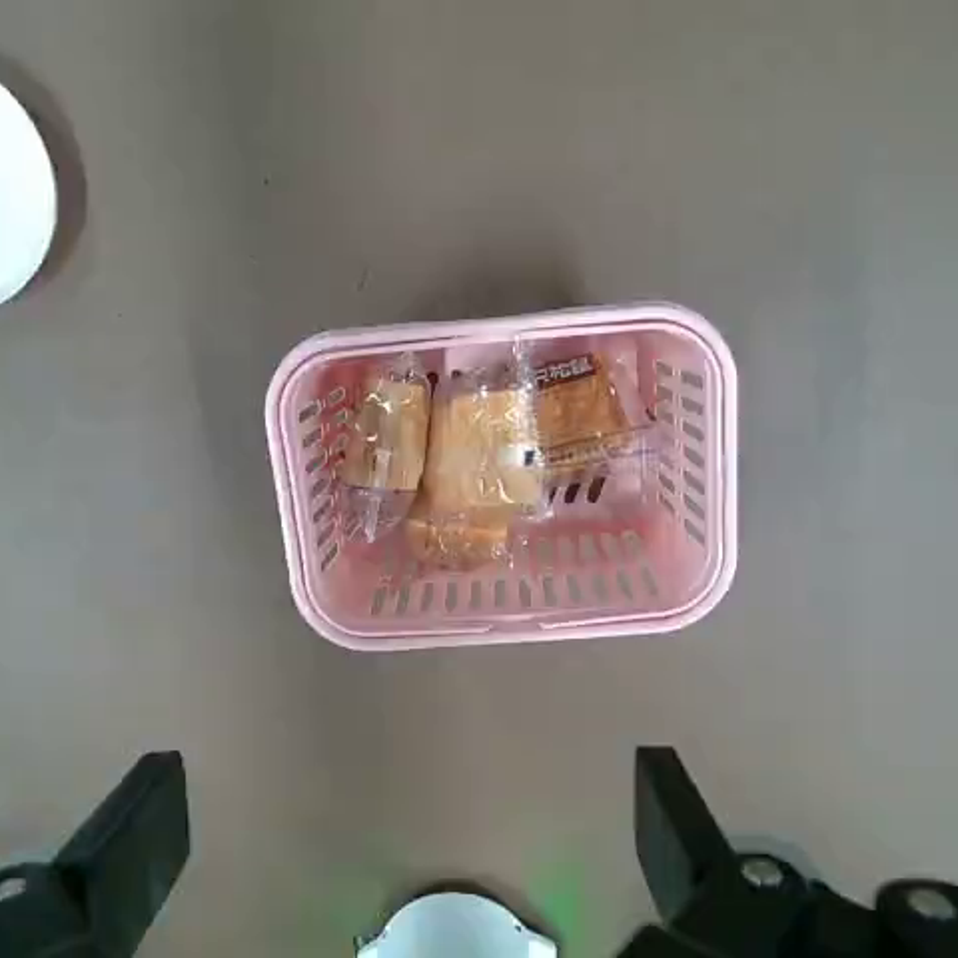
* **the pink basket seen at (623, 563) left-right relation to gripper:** Right.
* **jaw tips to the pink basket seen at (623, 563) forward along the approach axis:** 37.4cm.
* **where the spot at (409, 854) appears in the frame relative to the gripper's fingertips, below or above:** Below.
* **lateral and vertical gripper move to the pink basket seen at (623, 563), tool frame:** Right 12.0cm, down 4.5cm.
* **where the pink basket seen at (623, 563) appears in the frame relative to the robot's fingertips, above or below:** Above.
